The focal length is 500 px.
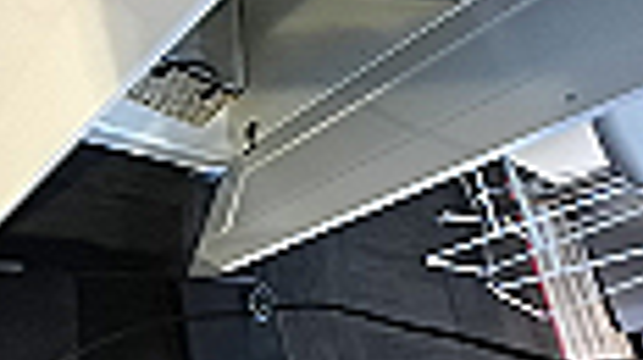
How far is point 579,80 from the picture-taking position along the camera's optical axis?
2.338ft

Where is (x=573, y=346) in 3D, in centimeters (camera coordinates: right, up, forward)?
(122.3, -81.5, 253.8)

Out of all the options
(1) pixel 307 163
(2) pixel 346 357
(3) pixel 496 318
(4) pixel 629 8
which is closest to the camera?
(4) pixel 629 8

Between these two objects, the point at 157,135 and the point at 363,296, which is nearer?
the point at 157,135

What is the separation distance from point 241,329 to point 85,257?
0.388 meters

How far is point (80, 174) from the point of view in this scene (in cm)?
108.4

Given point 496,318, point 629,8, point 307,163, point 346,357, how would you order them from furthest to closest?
point 496,318 > point 346,357 > point 307,163 > point 629,8

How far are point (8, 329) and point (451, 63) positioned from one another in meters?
0.806

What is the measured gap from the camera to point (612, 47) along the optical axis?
27.42 inches

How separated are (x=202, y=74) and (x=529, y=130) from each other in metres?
0.722

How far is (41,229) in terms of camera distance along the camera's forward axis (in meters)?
0.972

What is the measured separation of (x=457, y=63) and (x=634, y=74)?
11.07 inches

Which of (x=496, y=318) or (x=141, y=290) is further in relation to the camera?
(x=496, y=318)

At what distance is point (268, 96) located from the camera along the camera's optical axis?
1256mm

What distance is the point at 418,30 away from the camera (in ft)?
3.206

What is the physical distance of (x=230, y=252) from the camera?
1.114 metres

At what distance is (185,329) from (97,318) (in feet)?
0.480

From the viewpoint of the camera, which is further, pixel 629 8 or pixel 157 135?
pixel 157 135

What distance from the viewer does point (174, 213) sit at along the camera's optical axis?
1.242 metres

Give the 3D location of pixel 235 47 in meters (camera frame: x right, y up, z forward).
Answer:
(-0.220, 0.338, 1.254)

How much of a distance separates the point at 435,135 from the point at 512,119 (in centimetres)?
13.1

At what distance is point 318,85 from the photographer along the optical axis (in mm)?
1144

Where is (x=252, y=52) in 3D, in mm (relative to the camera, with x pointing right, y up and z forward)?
(-187, 340, 1319)
